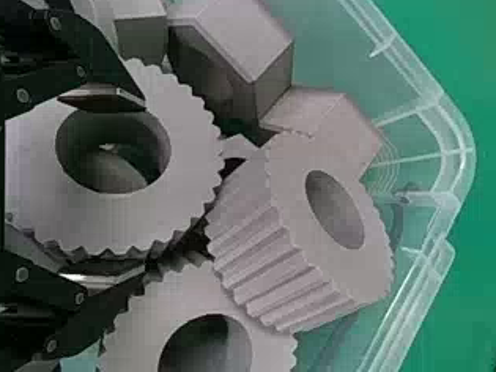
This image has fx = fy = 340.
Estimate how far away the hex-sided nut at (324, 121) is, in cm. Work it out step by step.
Physical size ≈ 8.4 cm
Edge pixels: (280, 99), (379, 149)
Size in the image = sqrt((379 - 280)^2 + (149 - 99)^2) = 111 px
Distance = focal length * physical size / size in the image = 340 * 8.4 / 111 = 25.7 cm
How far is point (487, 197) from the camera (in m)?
0.440
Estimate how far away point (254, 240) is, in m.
0.161
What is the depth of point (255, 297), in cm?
17.4
